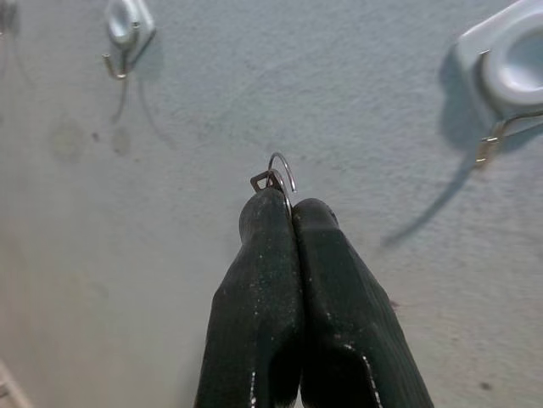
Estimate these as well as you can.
Could you estimate how far point x=378, y=150 is from the camera? [inches]
Roughly 6.0 inches.
Point x=474, y=191 — depth? [inches]
About 5.2 inches.
Tell which is farther away: point x=474, y=304 or point x=225, y=65.
Point x=225, y=65 is further.
Does point x=300, y=306 lie beyond 5 inches of the camera? (yes/no)
No.
When you look at this picture and think about how far things are from the camera, which would you say is nearer, point x=250, y=59 or point x=75, y=111?
Point x=250, y=59 is the nearer one.
